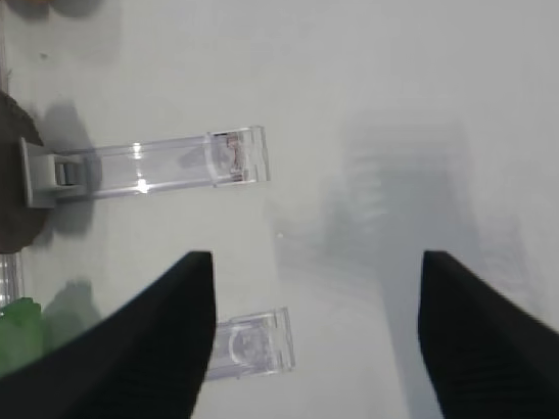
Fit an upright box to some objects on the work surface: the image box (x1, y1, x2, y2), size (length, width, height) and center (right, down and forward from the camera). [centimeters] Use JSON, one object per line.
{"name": "clear acrylic holder", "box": [21, 127, 269, 207], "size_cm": [13.5, 3.8, 4.6], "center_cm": [-7.6, -3.0, 31.8]}

